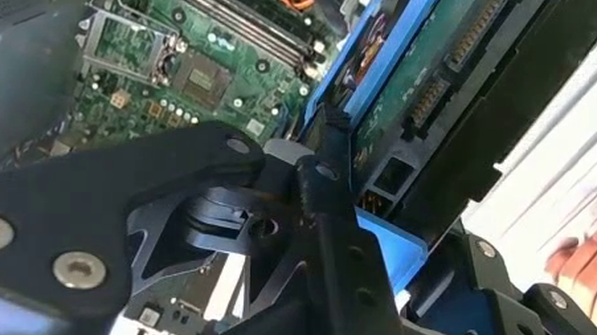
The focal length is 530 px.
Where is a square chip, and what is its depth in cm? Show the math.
Pixel: (203, 80)
Edges: (180, 68), (224, 92)
Size in the image = √((224 - 180)² + (92 - 68)²) = 50 px
Actual size ≈ 4.0 cm
Depth = focal length × actual size / size in the image = 530 × 4.0 / 50 = 42.4 cm
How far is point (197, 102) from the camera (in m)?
0.445
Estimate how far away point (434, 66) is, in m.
0.120
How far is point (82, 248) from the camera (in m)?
0.073
